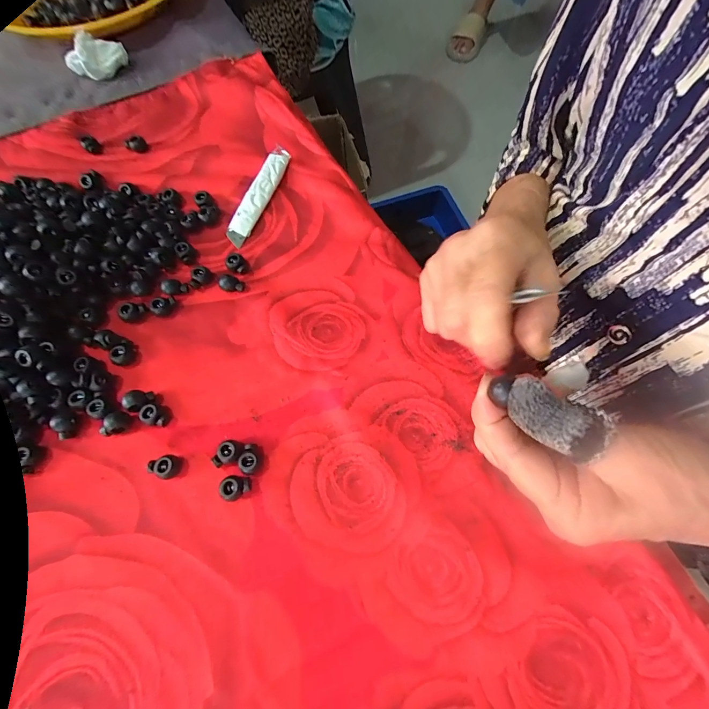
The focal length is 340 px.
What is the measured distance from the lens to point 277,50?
0.638 metres

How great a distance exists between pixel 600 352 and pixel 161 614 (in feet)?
1.029

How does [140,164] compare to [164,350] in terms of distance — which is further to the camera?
[140,164]

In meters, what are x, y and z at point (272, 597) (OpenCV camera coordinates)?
(-0.048, 0.143, 0.199)

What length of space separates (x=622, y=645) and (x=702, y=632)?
4.5 centimetres

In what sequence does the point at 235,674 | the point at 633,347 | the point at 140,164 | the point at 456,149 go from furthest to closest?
1. the point at 456,149
2. the point at 140,164
3. the point at 633,347
4. the point at 235,674

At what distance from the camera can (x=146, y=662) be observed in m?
0.188

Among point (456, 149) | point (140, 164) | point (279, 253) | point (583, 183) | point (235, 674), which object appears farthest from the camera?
point (456, 149)

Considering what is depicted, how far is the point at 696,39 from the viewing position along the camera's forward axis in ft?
0.505

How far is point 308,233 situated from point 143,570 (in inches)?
10.61

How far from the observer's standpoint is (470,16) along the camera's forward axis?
107.3 cm

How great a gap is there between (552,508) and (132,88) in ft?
1.776

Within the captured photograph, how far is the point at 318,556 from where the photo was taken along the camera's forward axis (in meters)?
0.208

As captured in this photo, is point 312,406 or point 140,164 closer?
point 312,406

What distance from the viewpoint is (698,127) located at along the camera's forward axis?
0.500 feet

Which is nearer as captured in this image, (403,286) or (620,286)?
(620,286)

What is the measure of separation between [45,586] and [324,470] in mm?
176

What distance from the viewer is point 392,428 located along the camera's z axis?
0.771 feet

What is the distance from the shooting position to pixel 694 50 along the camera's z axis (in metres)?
0.155

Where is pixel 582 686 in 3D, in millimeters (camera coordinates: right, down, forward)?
(120, 175, 178)

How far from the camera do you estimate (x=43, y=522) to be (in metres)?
0.214

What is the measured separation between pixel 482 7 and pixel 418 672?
1602mm

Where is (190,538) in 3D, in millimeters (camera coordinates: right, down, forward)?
(-103, 116, 212)
